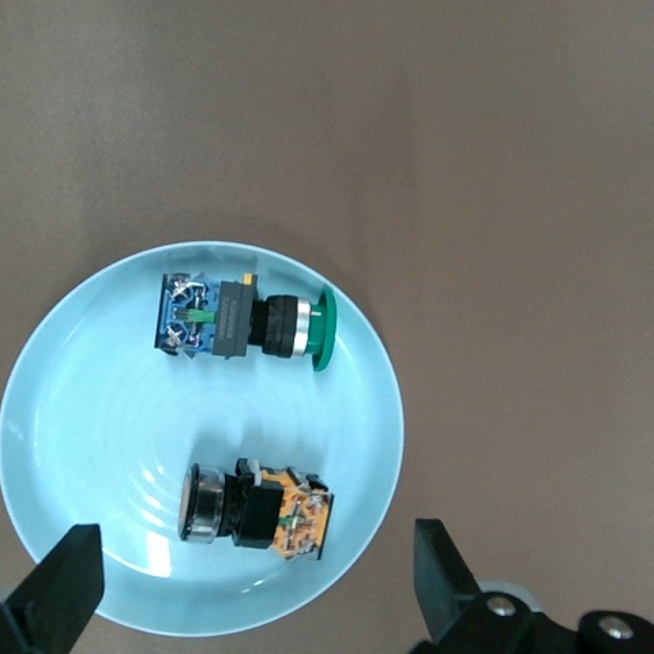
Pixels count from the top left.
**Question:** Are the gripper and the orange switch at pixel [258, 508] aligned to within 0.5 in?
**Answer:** nope

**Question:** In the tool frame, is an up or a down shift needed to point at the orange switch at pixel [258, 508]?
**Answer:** down

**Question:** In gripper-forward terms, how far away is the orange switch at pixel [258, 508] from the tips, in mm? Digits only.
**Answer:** 71

